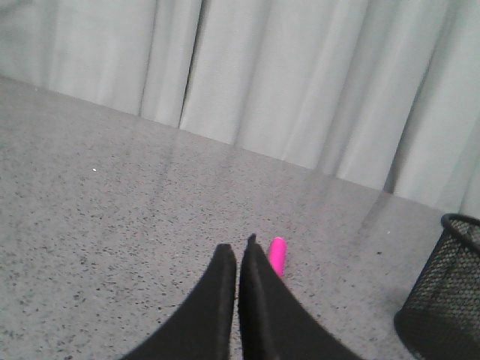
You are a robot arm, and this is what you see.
the bin at x=444, y=296 L-R distance from jaws (millimeters; count right as positive) = +151
tool tip to the pen at x=277, y=256 along axis (millimeters) = 172
the bin at x=444, y=296 depth value (millimeters) = 272
gripper-frame up/down to the bin at x=444, y=296 (millimeters; count up as positive) = -113
